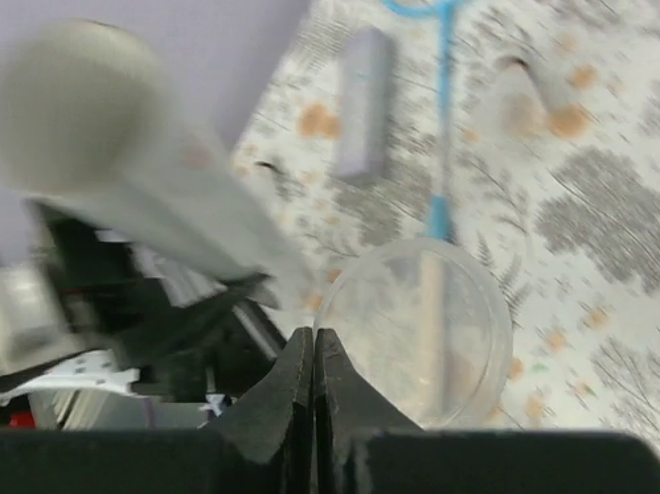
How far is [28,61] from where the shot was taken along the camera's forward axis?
0.178 meters

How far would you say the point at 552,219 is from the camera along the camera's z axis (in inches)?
17.17

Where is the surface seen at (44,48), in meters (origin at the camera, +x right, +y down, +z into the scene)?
(-0.098, -0.068, 0.177)

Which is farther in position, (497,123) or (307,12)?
(307,12)

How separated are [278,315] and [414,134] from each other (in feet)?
0.870

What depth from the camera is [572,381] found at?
0.398 metres

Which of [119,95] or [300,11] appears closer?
[119,95]

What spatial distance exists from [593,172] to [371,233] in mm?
224

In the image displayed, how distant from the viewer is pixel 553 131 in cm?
45.2

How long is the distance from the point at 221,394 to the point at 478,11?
498 mm

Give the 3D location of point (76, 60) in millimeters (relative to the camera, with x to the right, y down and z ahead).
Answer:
(-88, -65, 179)

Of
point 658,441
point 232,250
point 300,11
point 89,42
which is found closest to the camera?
point 89,42

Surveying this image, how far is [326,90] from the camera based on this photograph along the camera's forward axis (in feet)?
2.168

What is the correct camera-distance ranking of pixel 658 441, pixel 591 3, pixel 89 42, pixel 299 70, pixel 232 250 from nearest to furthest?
pixel 89 42 < pixel 232 250 < pixel 658 441 < pixel 591 3 < pixel 299 70

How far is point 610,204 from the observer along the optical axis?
40.8 cm

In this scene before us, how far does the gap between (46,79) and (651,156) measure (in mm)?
404

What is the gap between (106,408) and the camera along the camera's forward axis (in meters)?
0.869

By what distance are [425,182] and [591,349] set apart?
0.223 metres

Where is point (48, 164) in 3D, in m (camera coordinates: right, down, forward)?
(-0.100, -0.029, 0.181)

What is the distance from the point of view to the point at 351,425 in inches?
3.06

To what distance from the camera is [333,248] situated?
1.950 feet

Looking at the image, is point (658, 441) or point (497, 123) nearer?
point (658, 441)

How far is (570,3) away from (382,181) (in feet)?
0.765
